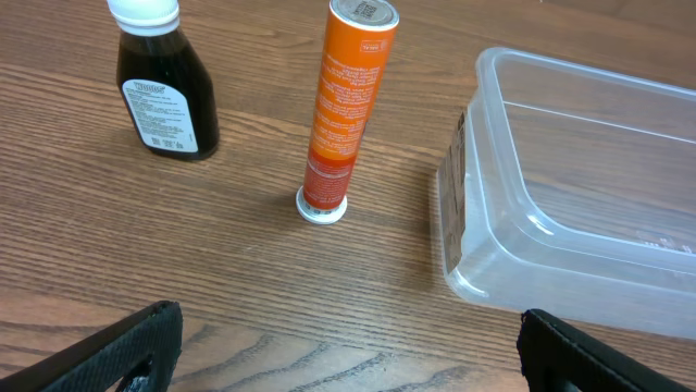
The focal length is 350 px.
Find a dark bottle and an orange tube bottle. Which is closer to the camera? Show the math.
Dark bottle: at (163, 80), depth ~ 18.8 cm
Orange tube bottle: at (363, 20), depth ~ 12.9 cm
Comparison: 12.9 < 18.8
Closer: orange tube bottle
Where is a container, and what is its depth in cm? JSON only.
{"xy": [576, 243], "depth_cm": 14.2}
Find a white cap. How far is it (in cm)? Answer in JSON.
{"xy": [146, 16], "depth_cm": 16.3}
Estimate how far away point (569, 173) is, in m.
0.31
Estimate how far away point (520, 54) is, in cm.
19.8
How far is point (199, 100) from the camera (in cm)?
20.7
